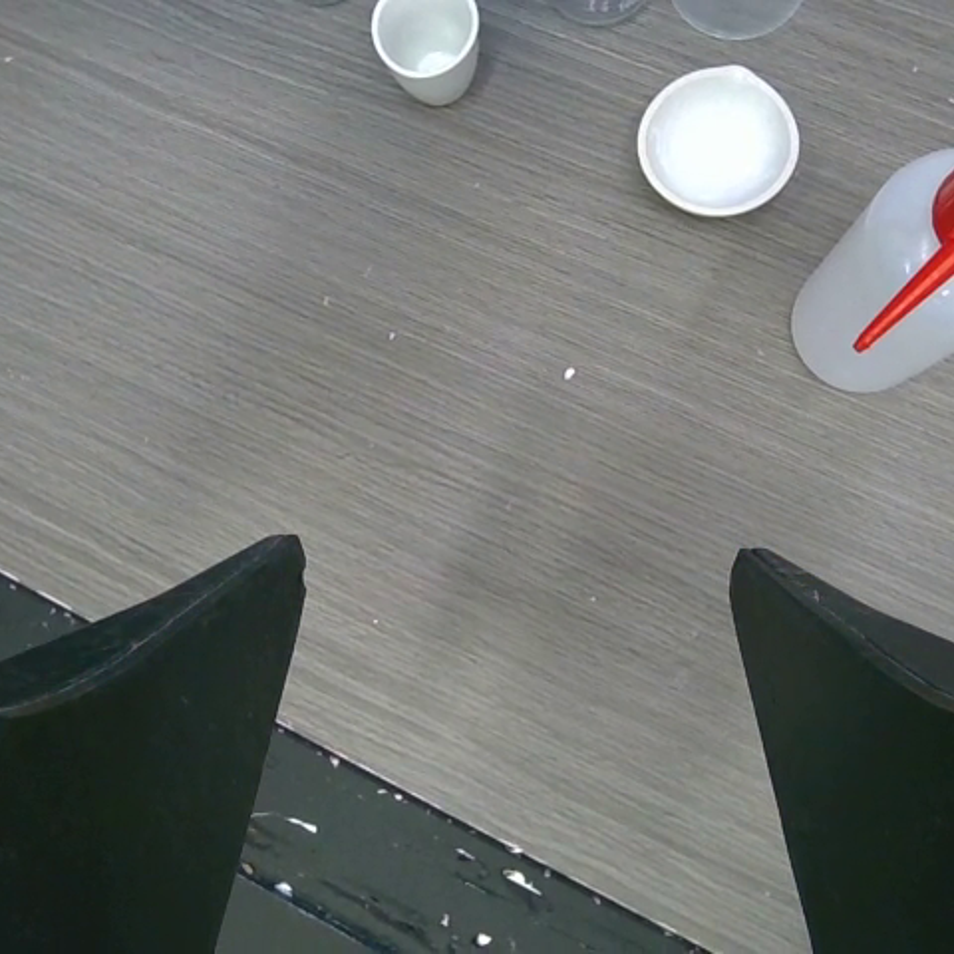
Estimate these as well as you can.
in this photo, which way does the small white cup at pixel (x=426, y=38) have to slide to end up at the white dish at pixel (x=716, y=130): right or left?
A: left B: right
B
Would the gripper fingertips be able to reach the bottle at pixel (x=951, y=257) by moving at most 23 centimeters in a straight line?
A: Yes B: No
A
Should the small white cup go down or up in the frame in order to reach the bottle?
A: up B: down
B
